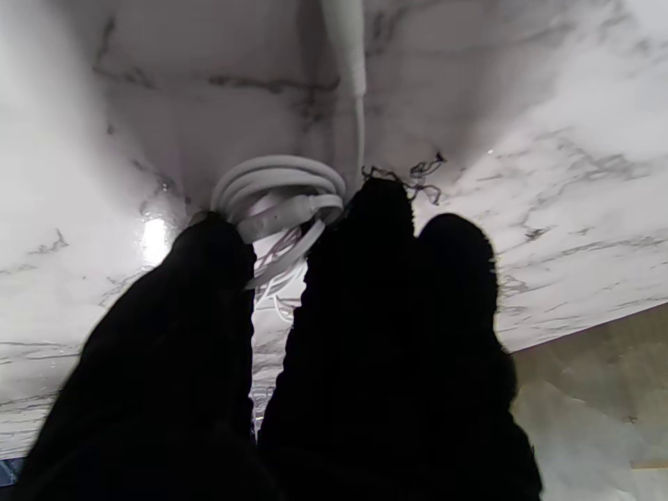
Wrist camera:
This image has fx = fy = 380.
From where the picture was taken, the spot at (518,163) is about 12.0 centimeters away.
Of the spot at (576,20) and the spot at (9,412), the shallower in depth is the spot at (576,20).
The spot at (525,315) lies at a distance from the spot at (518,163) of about 22.9 centimeters.
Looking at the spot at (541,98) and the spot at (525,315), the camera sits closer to the spot at (541,98).
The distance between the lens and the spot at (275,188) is 10.0 centimeters.
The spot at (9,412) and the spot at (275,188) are 38.4 centimeters apart.
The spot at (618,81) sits 9.7 centimeters from the camera.
